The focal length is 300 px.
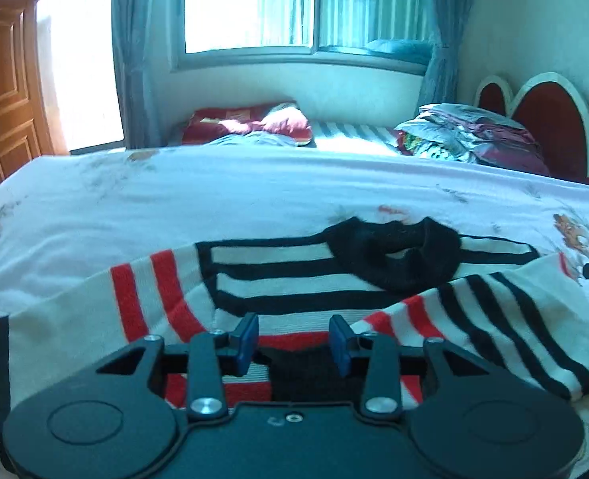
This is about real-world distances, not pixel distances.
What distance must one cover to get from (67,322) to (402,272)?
304 millimetres

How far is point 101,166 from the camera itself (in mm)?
437

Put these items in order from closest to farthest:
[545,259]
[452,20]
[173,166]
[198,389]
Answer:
[198,389]
[545,259]
[173,166]
[452,20]

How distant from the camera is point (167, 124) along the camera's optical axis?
1.685 meters

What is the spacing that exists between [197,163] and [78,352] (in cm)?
34.2

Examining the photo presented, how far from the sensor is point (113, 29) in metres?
1.188

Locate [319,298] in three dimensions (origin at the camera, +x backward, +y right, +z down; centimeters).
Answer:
(-23.9, 2.0, 4.8)

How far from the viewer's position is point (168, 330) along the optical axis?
0.196m

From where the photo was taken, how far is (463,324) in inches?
8.26

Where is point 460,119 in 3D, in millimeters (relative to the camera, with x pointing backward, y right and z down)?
(-1017, 685, -505)

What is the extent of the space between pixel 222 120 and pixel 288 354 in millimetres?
1464

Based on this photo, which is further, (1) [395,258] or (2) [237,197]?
(2) [237,197]

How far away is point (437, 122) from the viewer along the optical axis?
3.846 ft

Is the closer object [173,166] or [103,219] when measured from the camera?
[103,219]

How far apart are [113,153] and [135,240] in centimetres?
31.5

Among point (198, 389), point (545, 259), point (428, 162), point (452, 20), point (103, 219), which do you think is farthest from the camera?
point (452, 20)

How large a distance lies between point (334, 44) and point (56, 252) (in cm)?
193.6

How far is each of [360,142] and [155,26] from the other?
55.97 inches

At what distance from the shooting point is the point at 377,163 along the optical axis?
470 millimetres

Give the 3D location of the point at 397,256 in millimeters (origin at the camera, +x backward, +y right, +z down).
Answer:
(-284, 103, 16)

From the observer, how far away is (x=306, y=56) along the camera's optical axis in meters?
1.554

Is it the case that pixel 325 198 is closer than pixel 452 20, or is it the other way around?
pixel 325 198

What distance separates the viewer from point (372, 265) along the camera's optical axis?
270mm
